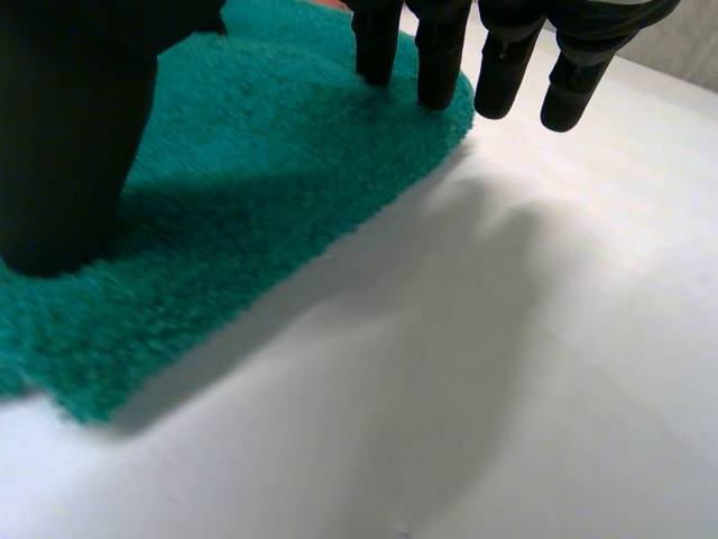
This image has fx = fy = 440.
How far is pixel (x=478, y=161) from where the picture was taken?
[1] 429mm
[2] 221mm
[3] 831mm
[2] 221mm
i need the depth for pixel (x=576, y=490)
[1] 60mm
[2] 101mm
[2] 101mm
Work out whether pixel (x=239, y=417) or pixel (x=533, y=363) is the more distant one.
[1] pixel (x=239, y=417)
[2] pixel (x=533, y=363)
[2] pixel (x=533, y=363)
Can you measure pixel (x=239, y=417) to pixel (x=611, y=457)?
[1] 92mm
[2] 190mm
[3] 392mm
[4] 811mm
[1] 92mm
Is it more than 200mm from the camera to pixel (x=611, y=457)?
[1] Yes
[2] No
[2] No
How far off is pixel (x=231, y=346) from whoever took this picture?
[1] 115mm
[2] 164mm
[1] 115mm
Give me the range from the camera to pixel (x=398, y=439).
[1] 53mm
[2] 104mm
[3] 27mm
[2] 104mm
